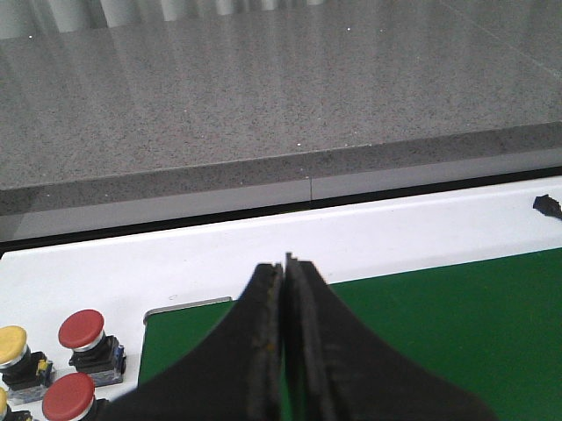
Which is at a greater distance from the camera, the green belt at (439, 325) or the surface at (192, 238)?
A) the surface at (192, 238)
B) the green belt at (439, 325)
A)
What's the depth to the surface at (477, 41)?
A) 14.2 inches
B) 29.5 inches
B)
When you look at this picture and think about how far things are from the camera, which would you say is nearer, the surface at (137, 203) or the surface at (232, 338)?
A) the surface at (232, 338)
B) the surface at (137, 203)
A)
